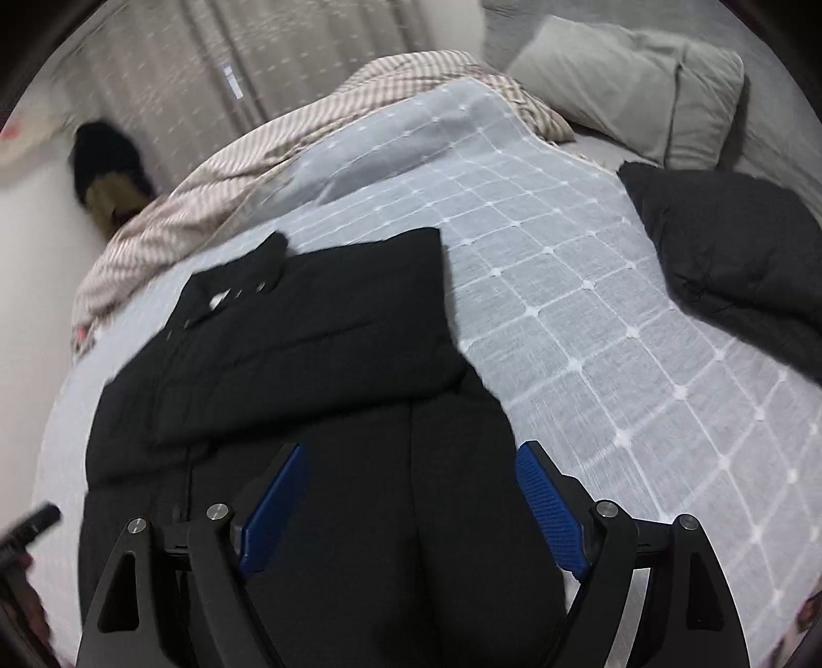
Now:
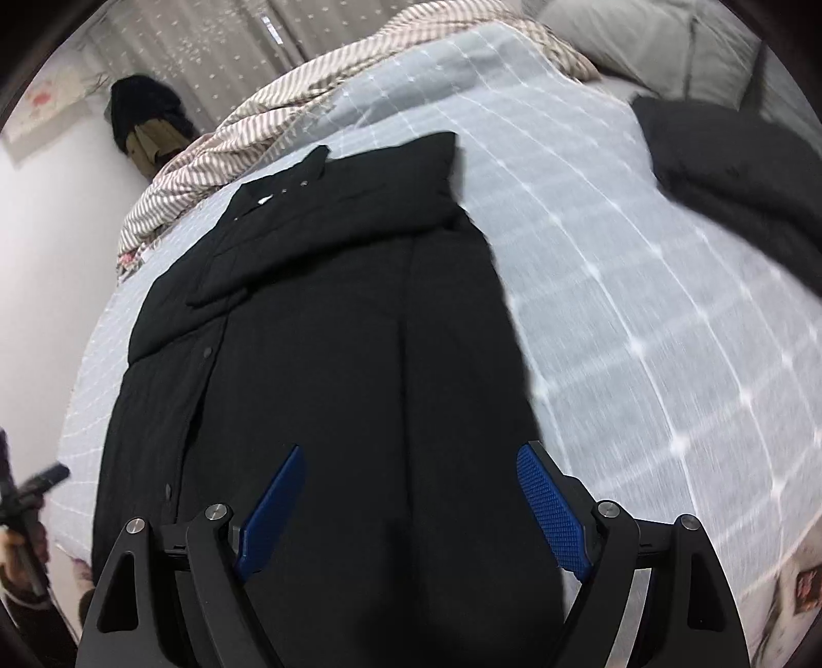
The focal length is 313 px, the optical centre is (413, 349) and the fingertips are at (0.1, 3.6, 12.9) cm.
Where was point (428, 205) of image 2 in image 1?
[427, 361]
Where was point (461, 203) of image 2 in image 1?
[460, 341]
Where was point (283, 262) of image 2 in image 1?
[249, 427]
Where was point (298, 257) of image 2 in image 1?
[266, 425]
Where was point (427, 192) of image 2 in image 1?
[424, 337]
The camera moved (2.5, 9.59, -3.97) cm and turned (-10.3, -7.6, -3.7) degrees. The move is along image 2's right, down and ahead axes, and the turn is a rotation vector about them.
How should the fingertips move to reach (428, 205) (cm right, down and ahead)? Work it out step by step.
Same point in image 1: (427, 361)
Lens distortion: too large to triangulate
Depth by eye ≈ 25.5 cm
Right of the camera ≈ 1.3 cm
Down from the camera ≈ -12.6 cm
Offset = (right, down, depth) - fingertips = (1.3, -12.6, 25.5) - (0.1, 3.6, 12.9) = (1.2, -16.2, 12.6) cm
Between the fingers? no
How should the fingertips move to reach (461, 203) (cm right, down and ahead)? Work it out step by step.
Same point in image 1: (460, 341)
Lens distortion: too large to triangulate
Depth by eye ≈ 29.2 cm
Right of the camera ≈ 4.9 cm
Down from the camera ≈ -14.9 cm
Offset = (right, down, depth) - fingertips = (4.9, -14.9, 29.2) - (0.1, 3.6, 12.9) = (4.8, -18.5, 16.3) cm
Between the fingers? no
